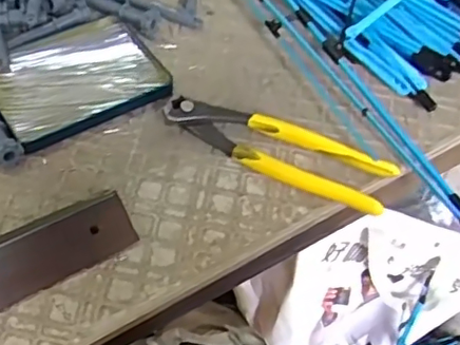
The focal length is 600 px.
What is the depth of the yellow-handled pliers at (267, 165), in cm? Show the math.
Edges: (165, 117), (382, 204)
True size across the view: about 16.7 cm
Size in pixels = sqrt((382 - 165)^2 + (204 - 117)^2) = 234 px
Depth = focal length * true size / size in pixels = 600 * 16.7 / 234 = 42.8 cm
